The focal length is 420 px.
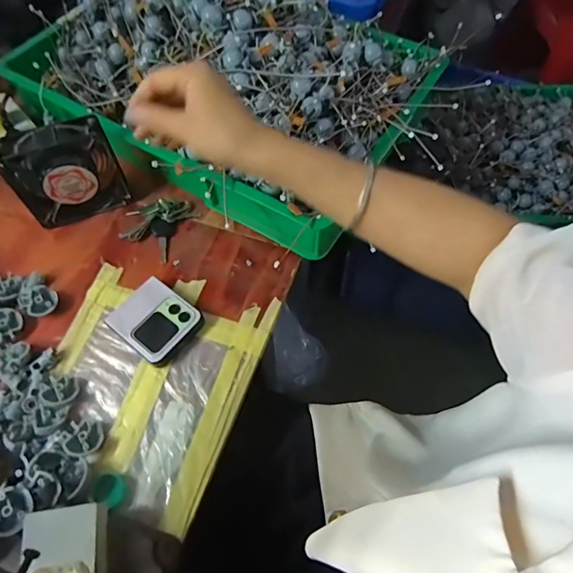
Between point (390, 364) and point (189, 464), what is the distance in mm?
483

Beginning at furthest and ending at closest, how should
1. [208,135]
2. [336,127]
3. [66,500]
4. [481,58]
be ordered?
[481,58] > [336,127] > [66,500] > [208,135]

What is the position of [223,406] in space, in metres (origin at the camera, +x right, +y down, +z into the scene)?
(-0.067, 0.129, 0.454)

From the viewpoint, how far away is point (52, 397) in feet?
1.437

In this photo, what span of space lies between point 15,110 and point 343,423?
68.3 centimetres

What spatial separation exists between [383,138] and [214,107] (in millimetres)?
268

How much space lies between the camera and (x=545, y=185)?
2.431 feet

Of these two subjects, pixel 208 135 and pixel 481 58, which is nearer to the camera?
pixel 208 135

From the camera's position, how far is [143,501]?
409 millimetres

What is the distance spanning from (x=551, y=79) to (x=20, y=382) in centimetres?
182.5

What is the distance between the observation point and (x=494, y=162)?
0.744 meters

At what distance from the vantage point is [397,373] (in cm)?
79.7

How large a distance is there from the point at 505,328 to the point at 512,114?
2.280 feet

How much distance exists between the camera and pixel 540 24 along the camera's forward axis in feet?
4.829

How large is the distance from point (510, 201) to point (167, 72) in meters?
0.643

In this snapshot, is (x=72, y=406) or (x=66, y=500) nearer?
(x=66, y=500)

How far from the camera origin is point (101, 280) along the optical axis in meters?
0.532

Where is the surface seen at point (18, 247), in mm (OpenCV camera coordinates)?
(-360, -52, 567)

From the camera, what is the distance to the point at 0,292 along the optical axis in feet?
1.668

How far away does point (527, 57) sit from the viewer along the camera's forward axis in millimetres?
1651

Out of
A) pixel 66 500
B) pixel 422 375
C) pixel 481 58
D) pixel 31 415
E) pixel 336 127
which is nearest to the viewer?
pixel 66 500

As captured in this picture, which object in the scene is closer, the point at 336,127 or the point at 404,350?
the point at 336,127

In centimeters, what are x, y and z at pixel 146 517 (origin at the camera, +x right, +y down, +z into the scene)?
(-13.4, 22.0, 40.3)
